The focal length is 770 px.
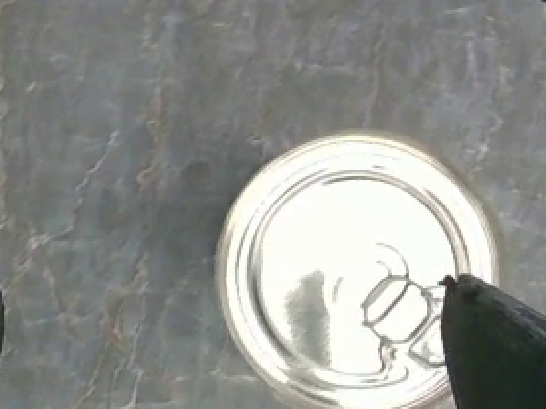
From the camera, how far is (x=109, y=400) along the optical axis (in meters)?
0.322

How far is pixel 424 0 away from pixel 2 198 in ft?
0.674

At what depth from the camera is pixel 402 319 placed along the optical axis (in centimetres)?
22.8

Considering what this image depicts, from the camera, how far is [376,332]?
22.6 cm

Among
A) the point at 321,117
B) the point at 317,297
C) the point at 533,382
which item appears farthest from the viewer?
the point at 321,117

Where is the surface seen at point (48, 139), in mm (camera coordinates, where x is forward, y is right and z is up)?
(331, -97, 28)

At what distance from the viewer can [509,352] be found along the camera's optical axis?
0.117 metres

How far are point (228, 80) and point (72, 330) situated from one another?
12.8 centimetres

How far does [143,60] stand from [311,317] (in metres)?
0.163

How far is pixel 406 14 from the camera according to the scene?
0.349m

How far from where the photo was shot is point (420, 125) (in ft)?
1.130

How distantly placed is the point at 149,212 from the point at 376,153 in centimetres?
13.2

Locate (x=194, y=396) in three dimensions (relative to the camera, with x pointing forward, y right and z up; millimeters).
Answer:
(325, -33, -81)

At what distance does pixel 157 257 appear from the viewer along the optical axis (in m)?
0.329

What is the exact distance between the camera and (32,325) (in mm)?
322

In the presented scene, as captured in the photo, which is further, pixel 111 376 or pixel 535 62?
pixel 535 62

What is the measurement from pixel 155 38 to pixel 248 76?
4.4 centimetres

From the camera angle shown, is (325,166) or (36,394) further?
(36,394)

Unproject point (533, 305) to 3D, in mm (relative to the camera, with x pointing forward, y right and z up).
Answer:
(340, 112, -44)

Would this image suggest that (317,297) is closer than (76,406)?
Yes

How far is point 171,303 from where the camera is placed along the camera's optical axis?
1.075ft

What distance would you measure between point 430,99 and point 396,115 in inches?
0.66

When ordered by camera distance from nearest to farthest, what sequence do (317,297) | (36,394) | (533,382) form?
(533,382)
(317,297)
(36,394)
